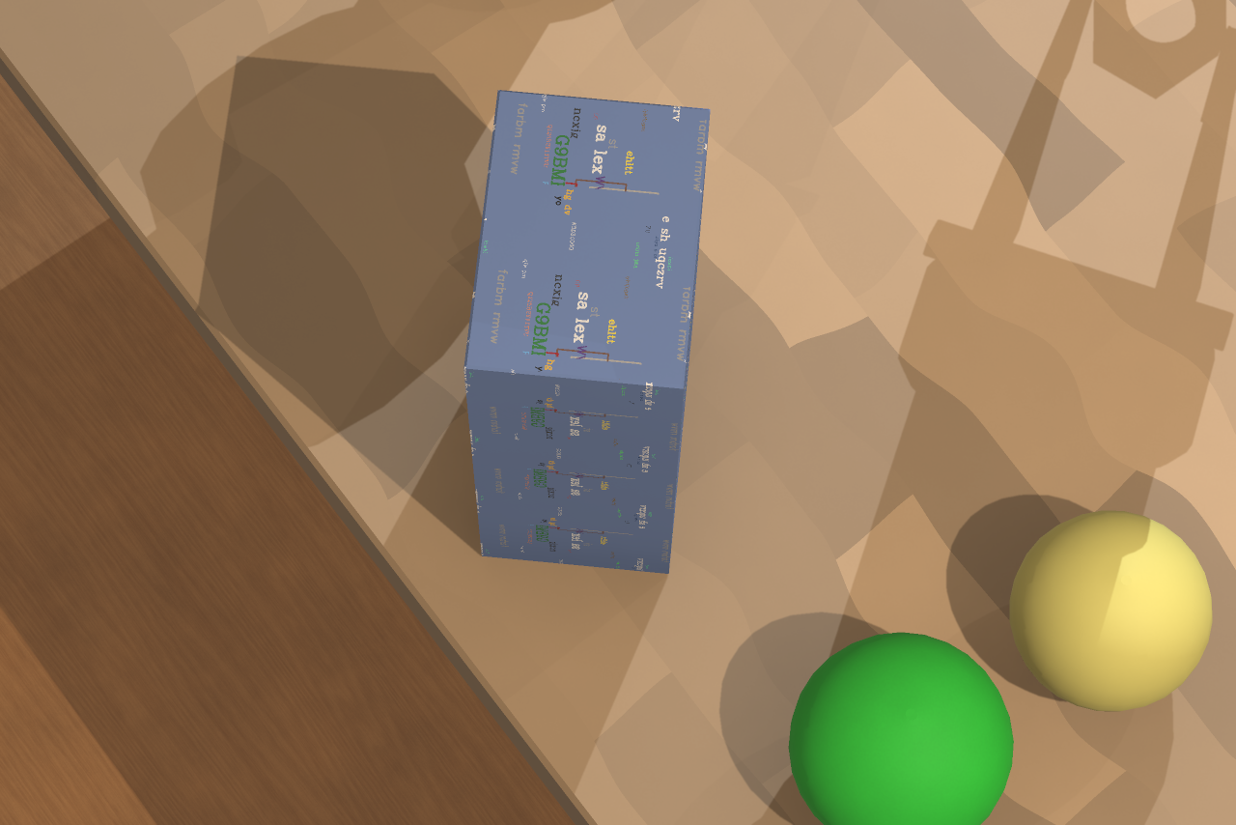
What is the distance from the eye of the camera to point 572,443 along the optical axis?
0.99 metres

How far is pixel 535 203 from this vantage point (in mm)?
958

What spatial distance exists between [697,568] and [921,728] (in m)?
0.12

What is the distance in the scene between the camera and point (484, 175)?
1156mm

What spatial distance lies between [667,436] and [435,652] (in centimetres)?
77.9

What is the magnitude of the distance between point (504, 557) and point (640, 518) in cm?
7.2

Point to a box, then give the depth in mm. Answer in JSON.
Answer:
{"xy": [583, 327], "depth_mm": 944}

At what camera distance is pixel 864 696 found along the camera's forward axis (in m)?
1.02

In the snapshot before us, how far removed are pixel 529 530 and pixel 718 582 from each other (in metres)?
0.07

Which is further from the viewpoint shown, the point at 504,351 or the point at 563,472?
the point at 563,472

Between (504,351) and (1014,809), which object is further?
(1014,809)

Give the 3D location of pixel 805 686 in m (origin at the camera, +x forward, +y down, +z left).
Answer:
(1.045, 0.089, -0.061)

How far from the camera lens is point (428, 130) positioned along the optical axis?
1.16 meters

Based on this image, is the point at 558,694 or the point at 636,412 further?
the point at 558,694

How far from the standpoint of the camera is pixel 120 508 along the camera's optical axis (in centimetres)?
176.5

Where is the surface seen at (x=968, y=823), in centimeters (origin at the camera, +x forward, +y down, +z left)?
(102.5, 13.1, -11.2)

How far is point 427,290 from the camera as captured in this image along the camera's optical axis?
1.14 metres

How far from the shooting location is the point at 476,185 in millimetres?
1155
